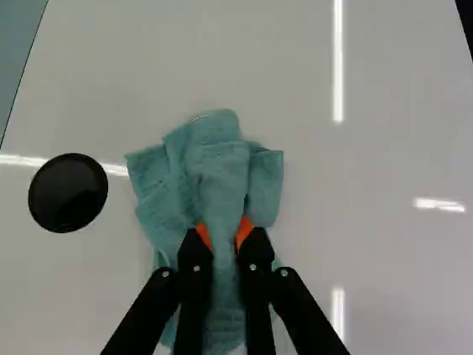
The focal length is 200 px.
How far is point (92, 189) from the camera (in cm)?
22.5
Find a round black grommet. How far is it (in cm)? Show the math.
Pixel: (68, 193)
Edges: (28, 193), (107, 193)
Span in pixels = 107 − 28 = 79 px
True span ≈ 9.3 cm
Distance from the camera = focal length × true span ÷ span in pixels = 200 × 9.3 ÷ 79 = 23.5 cm
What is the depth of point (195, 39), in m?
0.27
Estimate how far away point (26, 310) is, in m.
0.20
